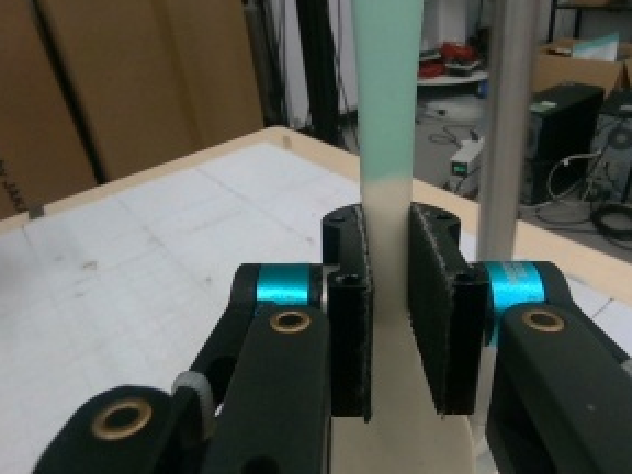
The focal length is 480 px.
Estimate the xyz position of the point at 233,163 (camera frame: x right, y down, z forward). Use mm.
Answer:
(-131, -118, 771)

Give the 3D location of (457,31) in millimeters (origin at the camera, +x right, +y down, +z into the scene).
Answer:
(902, -1305, 2962)

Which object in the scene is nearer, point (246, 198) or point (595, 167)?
point (246, 198)

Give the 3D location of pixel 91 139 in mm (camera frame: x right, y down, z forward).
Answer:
(-924, -403, 1989)

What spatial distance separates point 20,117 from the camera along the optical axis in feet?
5.976

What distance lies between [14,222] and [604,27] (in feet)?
10.272

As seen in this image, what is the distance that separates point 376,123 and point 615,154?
1.816 m

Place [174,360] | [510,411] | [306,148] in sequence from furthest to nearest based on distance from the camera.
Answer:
[306,148], [174,360], [510,411]

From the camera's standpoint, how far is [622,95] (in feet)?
5.397

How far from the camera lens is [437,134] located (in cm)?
243.5

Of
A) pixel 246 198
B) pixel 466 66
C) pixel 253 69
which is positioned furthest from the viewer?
pixel 466 66

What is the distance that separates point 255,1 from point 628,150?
5.338ft

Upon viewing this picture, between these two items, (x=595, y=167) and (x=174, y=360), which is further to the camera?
(x=595, y=167)

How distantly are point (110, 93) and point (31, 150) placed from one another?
0.373m

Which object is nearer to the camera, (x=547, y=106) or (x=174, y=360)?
(x=174, y=360)

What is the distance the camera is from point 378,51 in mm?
91

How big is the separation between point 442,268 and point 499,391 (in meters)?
0.022

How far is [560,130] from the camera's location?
1.612 meters

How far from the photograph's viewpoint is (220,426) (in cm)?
5.2

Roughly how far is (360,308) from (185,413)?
31mm

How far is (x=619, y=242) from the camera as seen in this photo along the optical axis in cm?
149.0

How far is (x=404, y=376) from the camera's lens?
4.66 inches

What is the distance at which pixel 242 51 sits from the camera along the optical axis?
6.936 feet
